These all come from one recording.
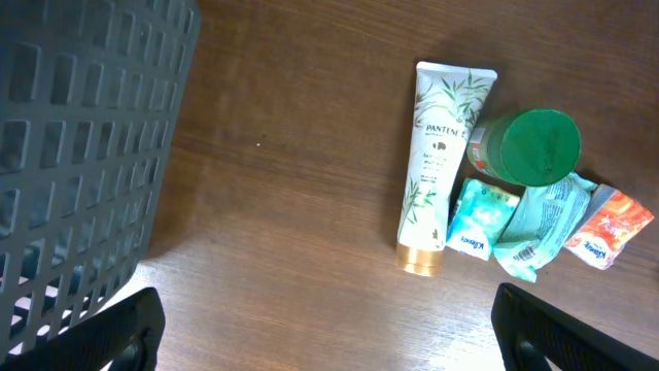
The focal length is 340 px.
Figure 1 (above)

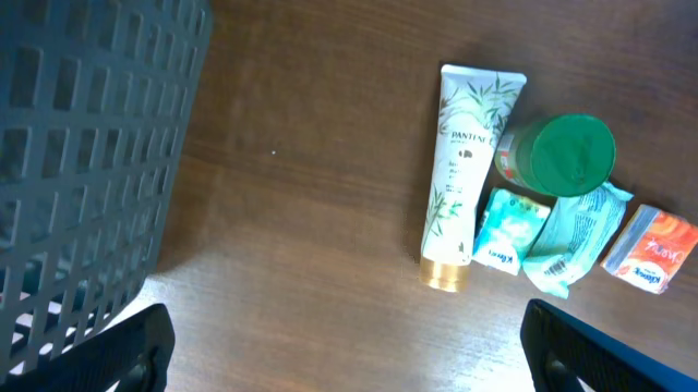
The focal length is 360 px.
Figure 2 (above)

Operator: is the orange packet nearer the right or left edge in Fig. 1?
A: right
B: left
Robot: A: right
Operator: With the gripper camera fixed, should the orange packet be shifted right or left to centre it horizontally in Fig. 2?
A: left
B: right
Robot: A: left
